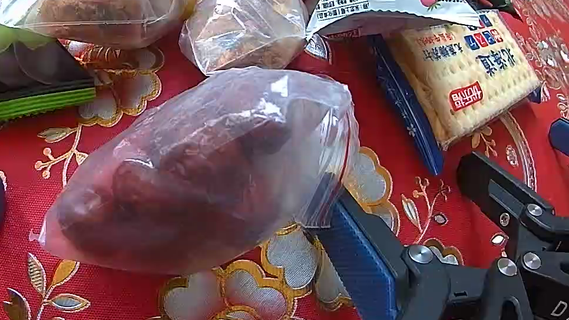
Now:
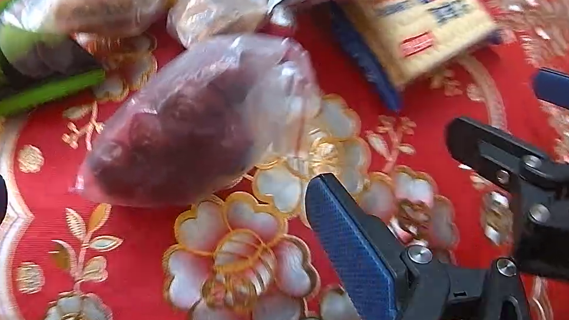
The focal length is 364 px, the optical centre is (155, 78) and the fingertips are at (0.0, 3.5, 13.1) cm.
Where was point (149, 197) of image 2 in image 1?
[130, 261]
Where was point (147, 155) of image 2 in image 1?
[134, 212]
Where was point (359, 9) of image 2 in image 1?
[408, 47]
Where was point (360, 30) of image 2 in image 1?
[405, 73]
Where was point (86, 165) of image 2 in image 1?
[55, 210]
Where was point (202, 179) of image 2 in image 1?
[204, 249]
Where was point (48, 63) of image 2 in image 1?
[25, 70]
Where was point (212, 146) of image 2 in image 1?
[223, 213]
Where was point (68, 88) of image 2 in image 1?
[48, 103]
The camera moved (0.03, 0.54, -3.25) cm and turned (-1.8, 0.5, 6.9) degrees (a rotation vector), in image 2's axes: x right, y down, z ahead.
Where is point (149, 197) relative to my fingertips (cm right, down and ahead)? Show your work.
Same point in image 1: (130, 261)
Lens distortion: too large to triangulate
Depth by eye ≈ 12.1 cm
Right of the camera = (x - centre x) × depth / focal length = (149 - 155) × 12.1 / 364 = -0.2 cm
Down from the camera = (y - centre y) × depth / focal length = (197 - 78) × 12.1 / 364 = 4.0 cm
From the fingertips = (right, down, depth) - fingertips = (-0.2, 4.0, 12.1) - (0.0, 3.5, 13.1) = (-0.2, 0.5, -1.0) cm
Is that point where the fingertips would close? yes
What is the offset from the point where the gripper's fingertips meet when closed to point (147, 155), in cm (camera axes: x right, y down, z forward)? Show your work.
Same point in image 1: (134, 212)
Lens distortion: too large to triangulate
Depth by eye ≈ 11.1 cm
Right of the camera = (x - centre x) × depth / focal length = (147 - 155) × 11.1 / 364 = -0.2 cm
Down from the camera = (y - centre y) × depth / focal length = (155 - 78) × 11.1 / 364 = 2.3 cm
From the fingertips = (right, down, depth) - fingertips = (-0.2, 2.3, 11.1) - (0.0, 3.5, 13.1) = (-0.2, -1.2, -2.0) cm
Is that point where the fingertips would close? maybe
